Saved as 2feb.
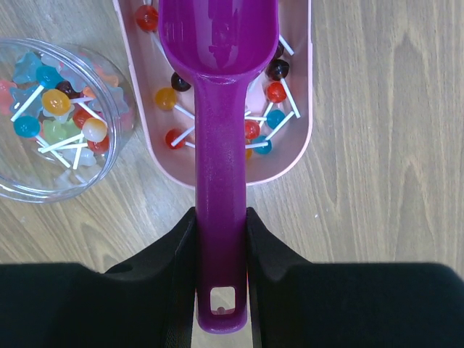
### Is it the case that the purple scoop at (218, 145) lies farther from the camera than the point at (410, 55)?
No

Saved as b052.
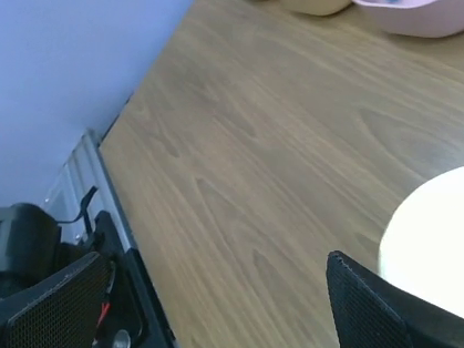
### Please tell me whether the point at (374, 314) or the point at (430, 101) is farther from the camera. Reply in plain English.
The point at (430, 101) is further away.

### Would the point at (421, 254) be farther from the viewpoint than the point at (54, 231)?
No

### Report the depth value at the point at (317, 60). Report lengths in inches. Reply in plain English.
Somewhere near 14.9 inches.

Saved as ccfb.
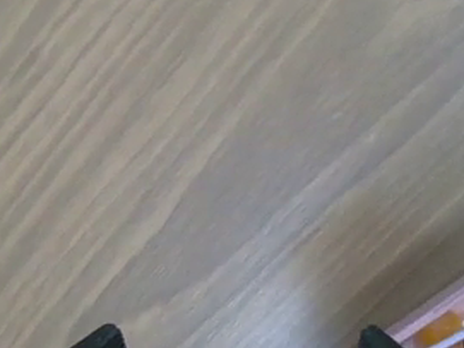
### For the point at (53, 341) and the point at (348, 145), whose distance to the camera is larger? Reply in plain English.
The point at (53, 341) sits farther back.

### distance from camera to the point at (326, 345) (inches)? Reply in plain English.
Roughly 8.9 inches.

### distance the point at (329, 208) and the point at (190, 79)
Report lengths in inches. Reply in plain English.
About 2.7 inches.

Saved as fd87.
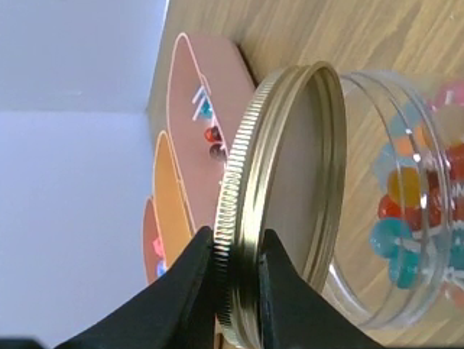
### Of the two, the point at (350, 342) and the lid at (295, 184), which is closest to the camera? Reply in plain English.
I'd say the point at (350, 342).

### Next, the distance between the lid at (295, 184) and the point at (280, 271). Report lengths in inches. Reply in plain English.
It comes to 2.2 inches.

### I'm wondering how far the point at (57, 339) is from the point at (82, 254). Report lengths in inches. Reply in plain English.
Around 4.6 inches.

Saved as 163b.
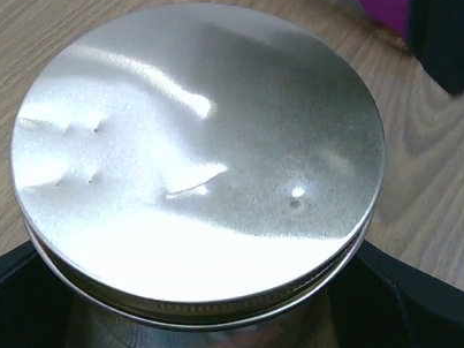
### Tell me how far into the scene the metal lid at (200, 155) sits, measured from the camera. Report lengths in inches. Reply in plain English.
Roughly 3.7 inches.

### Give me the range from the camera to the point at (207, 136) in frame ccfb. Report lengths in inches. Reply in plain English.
The camera is 9.6 inches from the point at (207, 136) in frame ccfb.

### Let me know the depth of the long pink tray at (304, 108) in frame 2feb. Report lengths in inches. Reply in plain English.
Close to 7.3 inches.

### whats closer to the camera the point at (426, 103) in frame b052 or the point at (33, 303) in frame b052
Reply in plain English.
The closer one is the point at (33, 303) in frame b052.

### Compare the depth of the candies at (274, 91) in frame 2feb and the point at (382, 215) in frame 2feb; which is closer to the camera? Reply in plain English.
Going with the candies at (274, 91) in frame 2feb.

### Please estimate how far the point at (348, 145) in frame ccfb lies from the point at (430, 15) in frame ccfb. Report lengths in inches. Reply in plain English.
It comes to 1.9 inches.

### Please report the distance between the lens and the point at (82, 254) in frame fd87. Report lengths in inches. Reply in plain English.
Depth: 30.2 inches.

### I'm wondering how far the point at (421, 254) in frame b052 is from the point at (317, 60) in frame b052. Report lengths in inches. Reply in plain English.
About 9.3 inches.

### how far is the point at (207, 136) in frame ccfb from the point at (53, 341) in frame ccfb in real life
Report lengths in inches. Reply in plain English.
About 4.0 inches, straight-line.

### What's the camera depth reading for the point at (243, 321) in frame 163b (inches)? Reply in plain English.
Depth: 3.4 inches.

